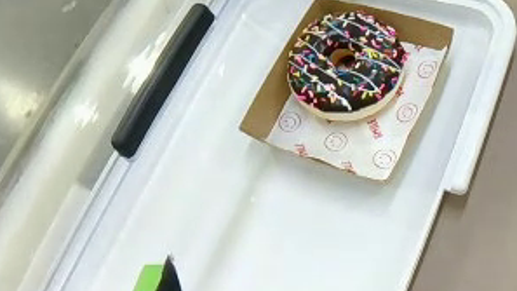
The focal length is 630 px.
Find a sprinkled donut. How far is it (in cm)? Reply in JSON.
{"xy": [349, 58], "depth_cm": 49.7}
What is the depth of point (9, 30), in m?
1.997
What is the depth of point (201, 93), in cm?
55.0
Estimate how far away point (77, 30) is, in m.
1.922
